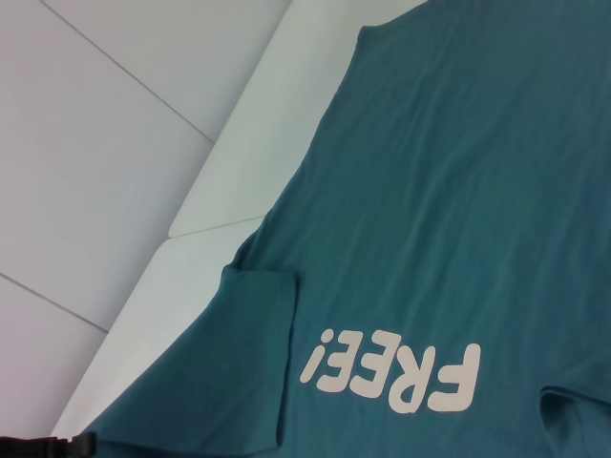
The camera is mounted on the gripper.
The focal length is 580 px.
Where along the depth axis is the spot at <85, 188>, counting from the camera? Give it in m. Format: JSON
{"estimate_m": 0.905}
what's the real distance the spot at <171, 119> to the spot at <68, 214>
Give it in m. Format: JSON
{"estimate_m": 0.238}
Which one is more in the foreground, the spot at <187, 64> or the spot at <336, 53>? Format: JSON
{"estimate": "spot at <336, 53>"}
